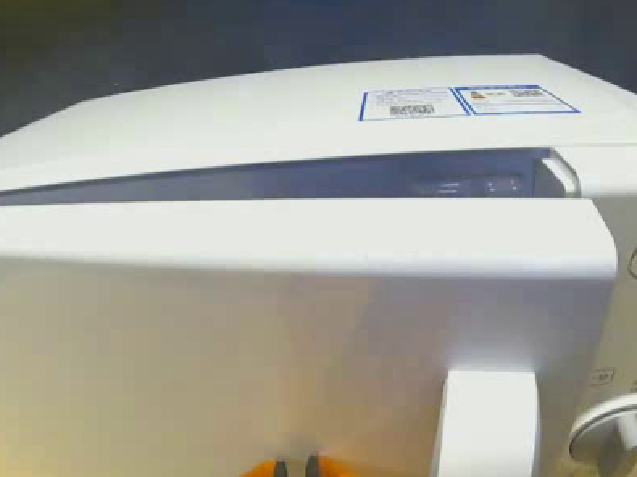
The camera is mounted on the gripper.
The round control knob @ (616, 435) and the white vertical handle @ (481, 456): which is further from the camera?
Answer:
round control knob
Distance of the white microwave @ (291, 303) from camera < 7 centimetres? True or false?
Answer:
False
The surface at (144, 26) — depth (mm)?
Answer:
565
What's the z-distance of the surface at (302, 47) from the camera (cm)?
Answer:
56.1
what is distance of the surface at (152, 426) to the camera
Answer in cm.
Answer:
16.0
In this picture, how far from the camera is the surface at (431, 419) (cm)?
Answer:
12.6
